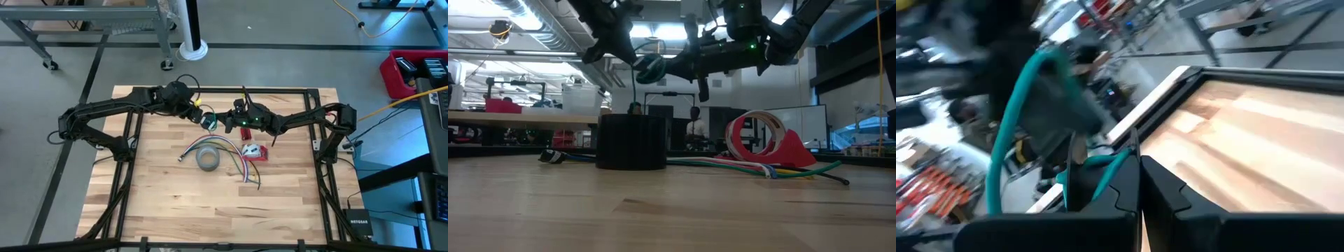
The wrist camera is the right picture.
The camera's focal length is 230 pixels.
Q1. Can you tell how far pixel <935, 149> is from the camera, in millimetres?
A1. Roughly 4276 millimetres

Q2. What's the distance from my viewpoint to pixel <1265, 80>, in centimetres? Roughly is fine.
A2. Roughly 38 centimetres

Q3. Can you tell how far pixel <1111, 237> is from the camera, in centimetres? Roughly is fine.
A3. Roughly 3 centimetres

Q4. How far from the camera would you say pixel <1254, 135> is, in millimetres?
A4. Roughly 327 millimetres

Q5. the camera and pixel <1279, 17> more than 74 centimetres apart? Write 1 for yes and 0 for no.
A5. 1

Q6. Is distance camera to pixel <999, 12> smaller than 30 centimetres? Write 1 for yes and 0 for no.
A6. 1

